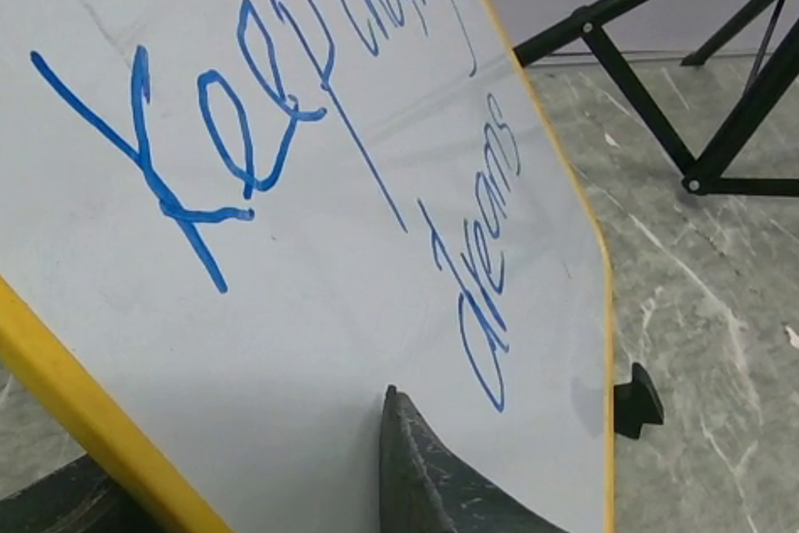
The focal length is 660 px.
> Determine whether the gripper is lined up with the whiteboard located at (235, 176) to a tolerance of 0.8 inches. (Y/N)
N
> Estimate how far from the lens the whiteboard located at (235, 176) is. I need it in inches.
5.2 inches
